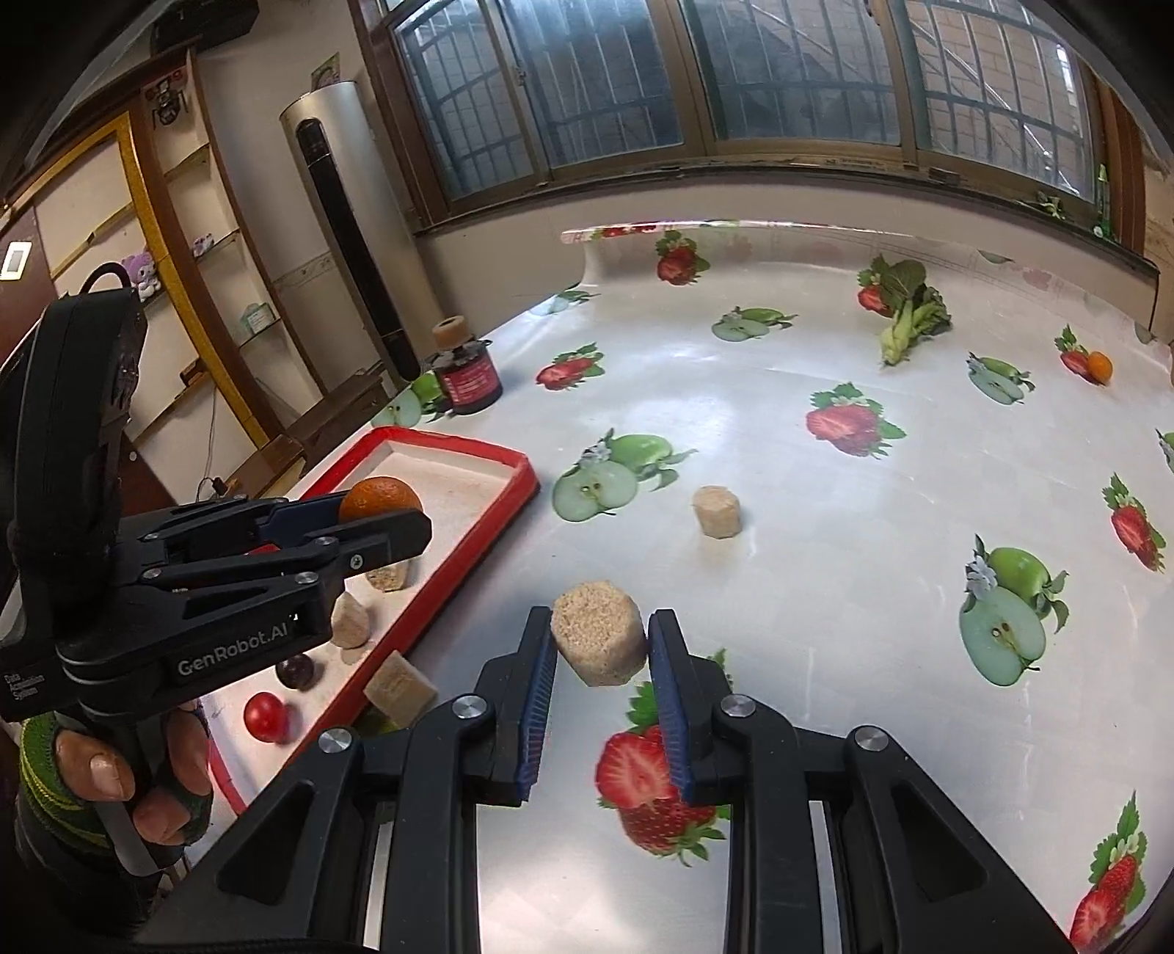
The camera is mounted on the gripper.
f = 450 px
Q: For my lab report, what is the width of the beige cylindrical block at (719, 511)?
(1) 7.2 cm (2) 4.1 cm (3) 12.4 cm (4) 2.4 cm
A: 4
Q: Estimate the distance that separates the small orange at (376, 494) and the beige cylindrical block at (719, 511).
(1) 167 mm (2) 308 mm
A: 1
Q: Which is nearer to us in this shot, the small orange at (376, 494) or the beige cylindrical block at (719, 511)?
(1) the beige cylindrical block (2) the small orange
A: 2
